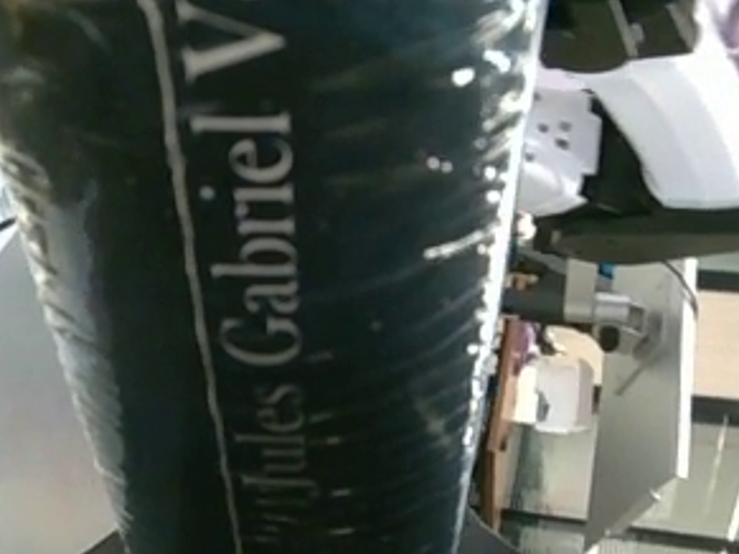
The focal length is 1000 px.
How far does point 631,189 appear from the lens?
1.779 ft

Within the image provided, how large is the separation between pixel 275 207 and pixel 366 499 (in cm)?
2.1

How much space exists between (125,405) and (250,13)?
26mm

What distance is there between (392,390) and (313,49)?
20mm

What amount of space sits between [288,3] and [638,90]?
406 millimetres

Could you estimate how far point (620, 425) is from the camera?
1030 millimetres

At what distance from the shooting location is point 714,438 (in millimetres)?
4619

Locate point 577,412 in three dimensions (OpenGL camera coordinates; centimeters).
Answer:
(84.3, -55.6, -409.1)

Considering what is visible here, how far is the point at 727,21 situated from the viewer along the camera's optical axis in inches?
16.42

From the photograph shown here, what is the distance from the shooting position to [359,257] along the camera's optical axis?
0.048 m

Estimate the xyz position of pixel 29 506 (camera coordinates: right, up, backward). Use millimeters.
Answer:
(-203, -137, -577)

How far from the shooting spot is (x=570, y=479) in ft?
14.973

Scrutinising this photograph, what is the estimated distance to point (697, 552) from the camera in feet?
14.544

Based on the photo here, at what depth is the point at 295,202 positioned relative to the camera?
46 mm

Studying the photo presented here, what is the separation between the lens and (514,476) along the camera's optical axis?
180.31 inches

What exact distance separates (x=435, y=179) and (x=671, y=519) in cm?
477.0

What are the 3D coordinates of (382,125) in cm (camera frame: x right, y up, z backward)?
(0.0, 0.7, -4.4)
